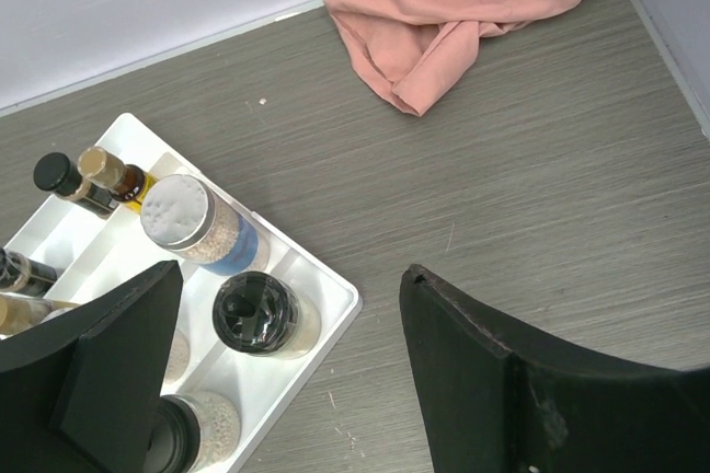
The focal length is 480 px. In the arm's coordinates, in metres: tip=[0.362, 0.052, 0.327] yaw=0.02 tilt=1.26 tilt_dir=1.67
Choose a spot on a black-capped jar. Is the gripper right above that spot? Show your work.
Black-capped jar: at (57, 177)
Where the gripper would land: (382, 357)
Gap right in the picture ≈ -0.286 m
Gap up in the picture ≈ 0.164 m
Picture right, in the arm's axes = (cos(yaw), sin(yaw)) = (cos(0.02), sin(0.02)) = (1.000, 0.020)
Picture up, in the arm's axes = (-sin(yaw), cos(yaw)) = (-0.020, 1.000)
Move = gap right × picture right + gap up × picture up = -0.286 × (1.000, 0.020) + 0.164 × (-0.020, 1.000) = (-0.289, 0.158) m
Target = tip + move = (0.362, 0.052) + (-0.289, 0.158) = (0.073, 0.210) m
Length of the move = √((-0.289)² + 0.158²) = 0.329 m
Lined up (within 0.02 m)? 0.329 ≥ 0.02, so no
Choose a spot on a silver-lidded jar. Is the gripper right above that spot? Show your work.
Silver-lidded jar: at (190, 221)
Where the gripper would land: (382, 357)
Gap right in the picture ≈ -0.117 m
Gap up in the picture ≈ 0.086 m
Picture right, in the arm's axes = (cos(yaw), sin(yaw)) = (cos(0.02), sin(0.02)) = (1.000, 0.020)
Picture up, in the arm's axes = (-sin(yaw), cos(yaw)) = (-0.020, 1.000)
Move = gap right × picture right + gap up × picture up = -0.117 × (1.000, 0.020) + 0.086 × (-0.020, 1.000) = (-0.119, 0.084) m
Target = tip + move = (0.362, 0.052) + (-0.119, 0.084) = (0.243, 0.136) m
Length of the move = √((-0.119)² + 0.084²) = 0.146 m
Lined up (within 0.02 m)? 0.146 ≥ 0.02, so no
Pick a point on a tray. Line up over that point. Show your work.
Tray: at (102, 249)
Where the gripper would land: (382, 357)
Gap right in the picture ≈ -0.297 m
Gap up in the picture ≈ 0.123 m
Picture right, in the arm's axes = (cos(yaw), sin(yaw)) = (cos(0.02), sin(0.02)) = (1.000, 0.020)
Picture up, in the arm's axes = (-sin(yaw), cos(yaw)) = (-0.020, 1.000)
Move = gap right × picture right + gap up × picture up = -0.297 × (1.000, 0.020) + 0.123 × (-0.020, 1.000) = (-0.299, 0.117) m
Target = tip + move = (0.362, 0.052) + (-0.299, 0.117) = (0.063, 0.169) m
Length of the move = √((-0.299)² + 0.117²) = 0.321 m
Lined up already (within 0.02 m)? 0.321 ≥ 0.02, so no
